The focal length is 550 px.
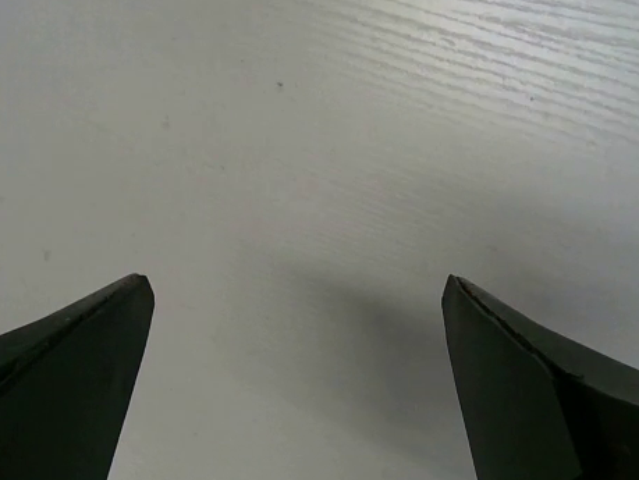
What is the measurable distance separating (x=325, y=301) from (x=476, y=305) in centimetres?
16.1

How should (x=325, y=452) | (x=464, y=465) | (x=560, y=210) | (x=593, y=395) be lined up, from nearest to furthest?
(x=593, y=395)
(x=560, y=210)
(x=464, y=465)
(x=325, y=452)

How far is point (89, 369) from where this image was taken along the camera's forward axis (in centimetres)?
11.1

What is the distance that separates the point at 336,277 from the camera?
27.6 centimetres

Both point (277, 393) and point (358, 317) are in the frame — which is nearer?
point (358, 317)

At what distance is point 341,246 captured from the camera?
272 mm

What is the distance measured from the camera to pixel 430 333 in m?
0.264

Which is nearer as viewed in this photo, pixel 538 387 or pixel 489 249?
pixel 538 387

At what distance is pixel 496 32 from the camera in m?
0.231

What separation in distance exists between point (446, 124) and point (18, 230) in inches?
10.66

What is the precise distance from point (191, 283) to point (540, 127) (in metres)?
0.196

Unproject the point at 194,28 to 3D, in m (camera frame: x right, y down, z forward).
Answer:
(-0.065, -0.109, 0.278)

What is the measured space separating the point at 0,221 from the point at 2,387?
1.023ft

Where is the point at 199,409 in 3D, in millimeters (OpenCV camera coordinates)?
(-70, 99, 319)

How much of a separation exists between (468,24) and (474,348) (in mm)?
165

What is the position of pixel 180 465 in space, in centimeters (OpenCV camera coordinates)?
(-8.4, 13.7, 33.1)

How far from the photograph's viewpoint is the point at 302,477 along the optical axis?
0.303 metres

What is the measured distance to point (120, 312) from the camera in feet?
0.418

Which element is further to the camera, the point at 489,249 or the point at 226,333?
the point at 226,333

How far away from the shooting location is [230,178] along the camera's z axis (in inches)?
11.27

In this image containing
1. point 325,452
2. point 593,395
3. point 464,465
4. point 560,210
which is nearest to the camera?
point 593,395

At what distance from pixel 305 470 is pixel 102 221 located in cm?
18.4

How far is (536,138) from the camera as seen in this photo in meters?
0.233
